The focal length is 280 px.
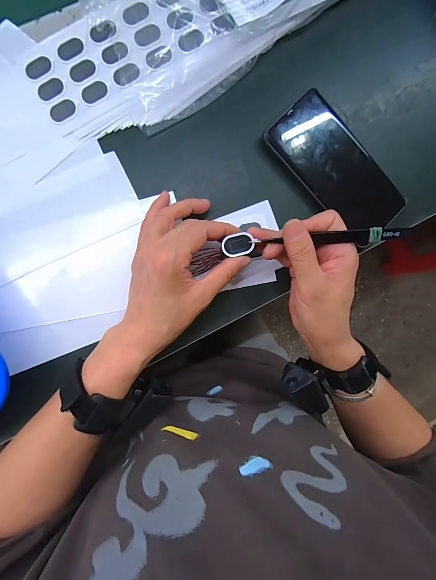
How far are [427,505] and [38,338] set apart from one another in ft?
1.202

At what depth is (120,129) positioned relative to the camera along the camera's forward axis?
27.2 centimetres

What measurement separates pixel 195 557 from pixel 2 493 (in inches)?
6.46

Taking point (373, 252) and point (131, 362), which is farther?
point (373, 252)

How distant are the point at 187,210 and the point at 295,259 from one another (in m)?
0.109

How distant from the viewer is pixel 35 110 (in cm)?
25.9

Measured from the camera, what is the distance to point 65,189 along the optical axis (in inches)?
10.62

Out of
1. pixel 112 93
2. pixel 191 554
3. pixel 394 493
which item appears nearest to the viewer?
pixel 191 554

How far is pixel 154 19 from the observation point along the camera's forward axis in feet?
0.840

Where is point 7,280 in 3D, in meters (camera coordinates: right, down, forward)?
(-0.205, -0.009, 0.268)

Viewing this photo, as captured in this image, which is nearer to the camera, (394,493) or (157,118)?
(394,493)

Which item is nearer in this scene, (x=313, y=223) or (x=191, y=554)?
(x=191, y=554)

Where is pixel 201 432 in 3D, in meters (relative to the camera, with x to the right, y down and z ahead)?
(-0.016, 0.136, 0.262)

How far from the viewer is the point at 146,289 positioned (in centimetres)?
22.5

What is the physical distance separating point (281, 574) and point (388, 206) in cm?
33.0

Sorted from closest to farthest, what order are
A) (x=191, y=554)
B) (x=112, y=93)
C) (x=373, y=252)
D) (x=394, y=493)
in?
(x=191, y=554) < (x=394, y=493) < (x=112, y=93) < (x=373, y=252)

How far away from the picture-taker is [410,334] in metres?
1.108

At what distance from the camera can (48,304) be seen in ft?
0.905

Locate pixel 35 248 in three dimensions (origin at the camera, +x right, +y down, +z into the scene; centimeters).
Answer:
(-17.9, -4.1, 27.0)

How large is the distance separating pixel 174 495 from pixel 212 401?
0.109 meters

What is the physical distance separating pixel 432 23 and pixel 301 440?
465 millimetres

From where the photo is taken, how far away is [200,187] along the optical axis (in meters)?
0.283

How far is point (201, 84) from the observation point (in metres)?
0.271
